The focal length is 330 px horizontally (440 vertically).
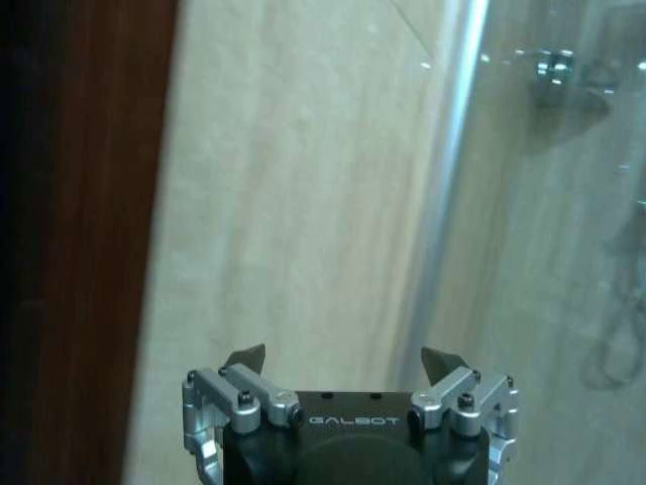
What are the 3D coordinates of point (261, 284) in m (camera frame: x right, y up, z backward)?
(-0.079, -0.035, -0.393)

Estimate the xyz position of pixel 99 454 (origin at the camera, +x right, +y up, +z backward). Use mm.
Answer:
(-189, -130, -271)

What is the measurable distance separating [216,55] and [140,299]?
0.588 feet

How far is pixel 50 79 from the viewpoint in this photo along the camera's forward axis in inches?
11.07

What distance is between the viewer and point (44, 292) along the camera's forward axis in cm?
30.0

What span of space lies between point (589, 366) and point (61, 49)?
797 millimetres

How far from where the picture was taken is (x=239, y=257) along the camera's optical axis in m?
0.364

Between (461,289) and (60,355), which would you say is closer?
(60,355)

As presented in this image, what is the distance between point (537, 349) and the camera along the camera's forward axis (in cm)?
60.5

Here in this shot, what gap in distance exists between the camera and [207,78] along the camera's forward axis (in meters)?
0.306

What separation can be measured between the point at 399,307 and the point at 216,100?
0.455 meters

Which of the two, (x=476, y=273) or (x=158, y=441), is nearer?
(x=158, y=441)

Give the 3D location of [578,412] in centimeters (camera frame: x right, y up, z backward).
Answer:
(44.4, -22.3, -58.0)

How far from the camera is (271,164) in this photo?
0.374 meters

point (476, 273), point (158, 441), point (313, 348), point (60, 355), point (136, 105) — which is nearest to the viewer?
point (136, 105)

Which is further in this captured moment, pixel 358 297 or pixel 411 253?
pixel 411 253

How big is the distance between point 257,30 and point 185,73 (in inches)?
3.47

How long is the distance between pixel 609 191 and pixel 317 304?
520mm

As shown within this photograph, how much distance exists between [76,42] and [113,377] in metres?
0.203

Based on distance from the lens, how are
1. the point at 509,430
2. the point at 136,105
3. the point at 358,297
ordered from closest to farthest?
the point at 509,430, the point at 136,105, the point at 358,297

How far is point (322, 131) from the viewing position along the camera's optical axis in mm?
422

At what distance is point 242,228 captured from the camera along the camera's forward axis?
36.2 cm

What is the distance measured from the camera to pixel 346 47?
42.8 centimetres
